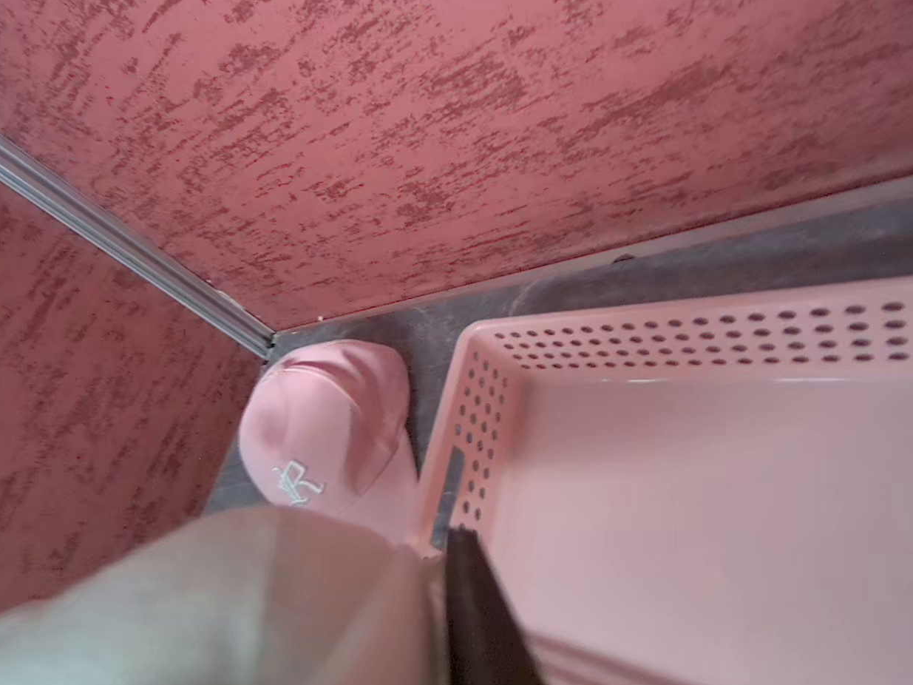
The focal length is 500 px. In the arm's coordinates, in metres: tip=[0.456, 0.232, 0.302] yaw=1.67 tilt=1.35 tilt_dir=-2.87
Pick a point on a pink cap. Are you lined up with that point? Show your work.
Pink cap: at (327, 456)
Going straight down, the gripper lands at: (412, 562)
Gap right in the image ≈ -0.255 m
Gap up in the image ≈ 0.197 m
Image right, in the arm's axes = (cos(yaw), sin(yaw)) = (cos(1.67), sin(1.67)) = (-0.099, 0.995)
Image up, in the arm's axes = (-sin(yaw), cos(yaw)) = (-0.995, -0.099)
Move = gap right × image right + gap up × image up = -0.255 × (-0.099, 0.995) + 0.197 × (-0.995, -0.099) = (-0.171, -0.273) m
New position = tip + move = (0.456, 0.232) + (-0.171, -0.273) = (0.285, -0.041) m
Length of the move = √((-0.171)² + (-0.273)²) = 0.322 m
Lined up (within 0.02 m)? 0.322 ≥ 0.02, so no
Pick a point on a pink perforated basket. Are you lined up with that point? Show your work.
Pink perforated basket: at (790, 501)
Going straight down, the gripper lands at: (412, 562)
Gap right in the image ≈ 0.062 m
Gap up in the image ≈ 0.096 m
Image right, in the arm's axes = (cos(yaw), sin(yaw)) = (cos(1.67), sin(1.67)) = (-0.099, 0.995)
Image up, in the arm's axes = (-sin(yaw), cos(yaw)) = (-0.995, -0.099)
Move = gap right × image right + gap up × image up = 0.062 × (-0.099, 0.995) + 0.096 × (-0.995, -0.099) = (-0.102, 0.052) m
New position = tip + move = (0.456, 0.232) + (-0.102, 0.052) = (0.354, 0.284) m
Length of the move = √((-0.102)² + 0.052²) = 0.114 m
Lined up (within 0.02 m)? 0.114 ≥ 0.02, so no
